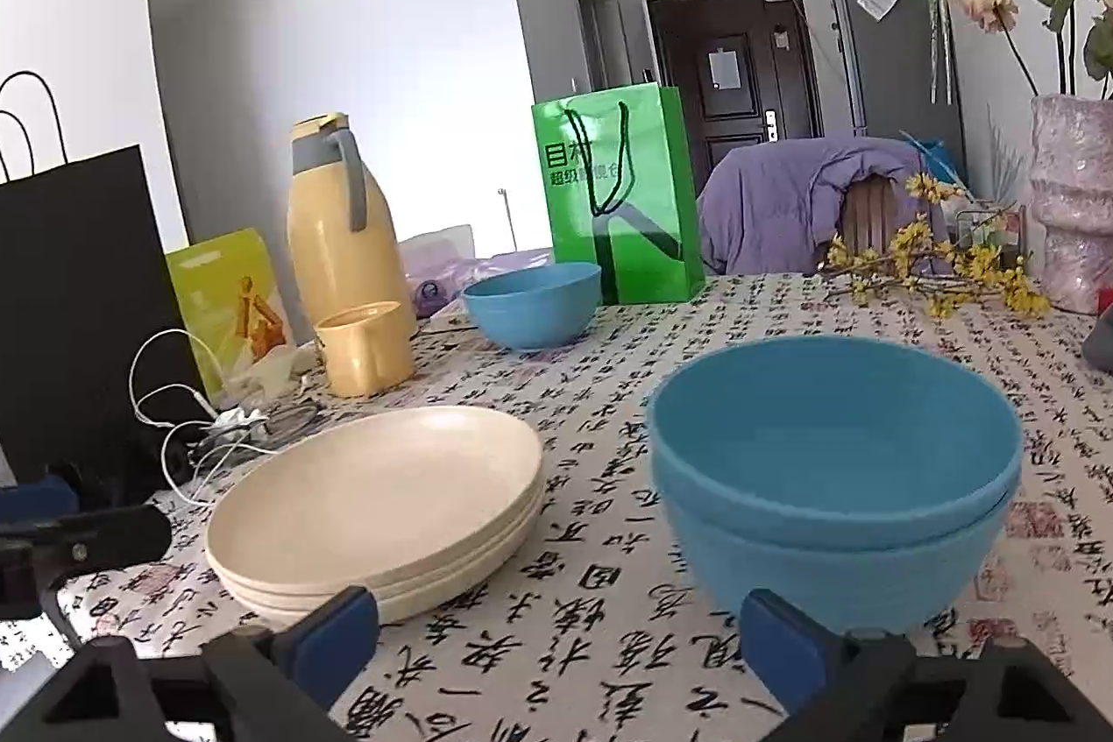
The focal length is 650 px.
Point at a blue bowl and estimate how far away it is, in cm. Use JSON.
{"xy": [542, 307], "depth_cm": 60.1}
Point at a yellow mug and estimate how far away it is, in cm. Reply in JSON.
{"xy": [366, 350], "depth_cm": 59.5}
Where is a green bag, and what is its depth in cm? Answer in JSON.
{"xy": [614, 160], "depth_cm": 70.6}
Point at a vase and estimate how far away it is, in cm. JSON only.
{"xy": [1082, 140], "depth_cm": 44.0}
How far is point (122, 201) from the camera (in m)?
0.507
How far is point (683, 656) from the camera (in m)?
0.243
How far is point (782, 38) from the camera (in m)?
3.850
